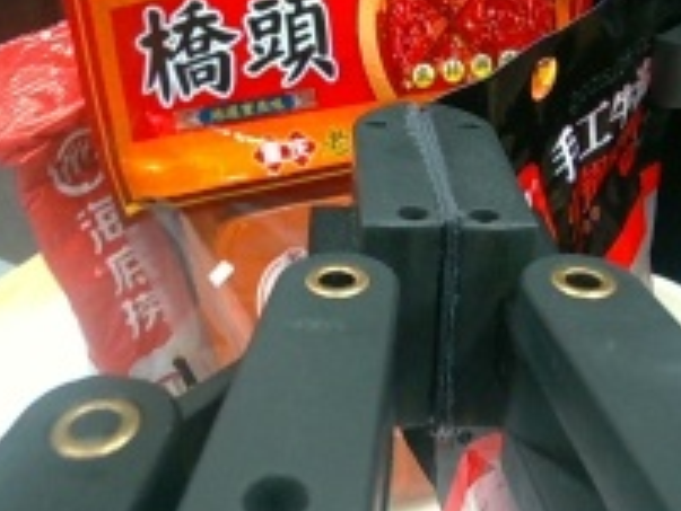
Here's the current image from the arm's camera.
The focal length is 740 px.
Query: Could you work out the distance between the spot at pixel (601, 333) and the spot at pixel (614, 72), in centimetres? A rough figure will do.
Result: 10 centimetres
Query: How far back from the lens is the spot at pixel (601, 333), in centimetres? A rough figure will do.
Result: 7 centimetres
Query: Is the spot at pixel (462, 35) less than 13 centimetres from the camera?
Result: nope
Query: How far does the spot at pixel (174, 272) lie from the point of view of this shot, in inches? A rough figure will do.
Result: 11 inches
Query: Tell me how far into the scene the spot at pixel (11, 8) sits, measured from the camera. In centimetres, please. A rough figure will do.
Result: 232 centimetres
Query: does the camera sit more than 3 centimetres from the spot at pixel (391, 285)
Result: yep
